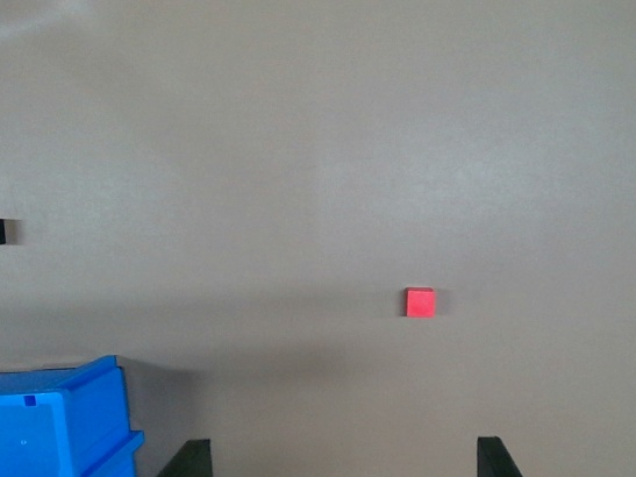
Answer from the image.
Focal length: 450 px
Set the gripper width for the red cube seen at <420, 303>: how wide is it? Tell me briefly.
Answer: My estimate is 40 mm.
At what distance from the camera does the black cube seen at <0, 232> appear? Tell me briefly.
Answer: Maybe 622 mm.
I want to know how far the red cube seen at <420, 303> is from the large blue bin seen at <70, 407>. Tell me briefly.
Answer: They're about 432 mm apart.
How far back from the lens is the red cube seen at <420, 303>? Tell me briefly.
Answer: The depth is 596 mm.
